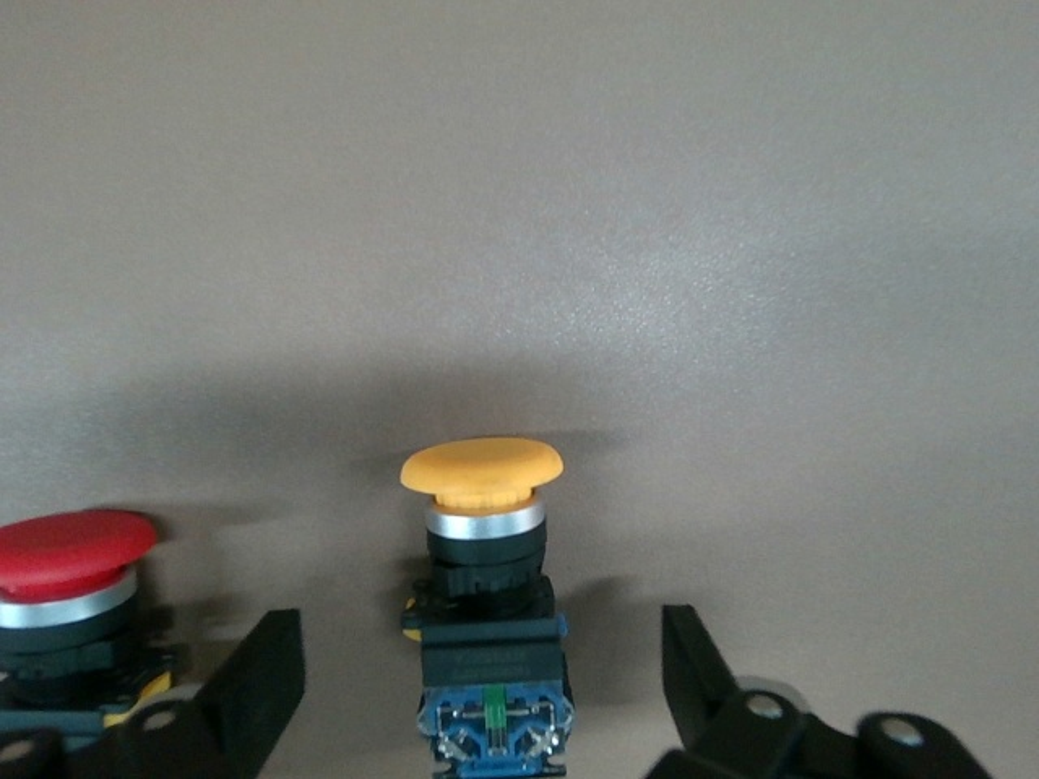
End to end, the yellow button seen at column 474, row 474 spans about 38 millimeters.
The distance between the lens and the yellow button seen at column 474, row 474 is 146 millimeters.
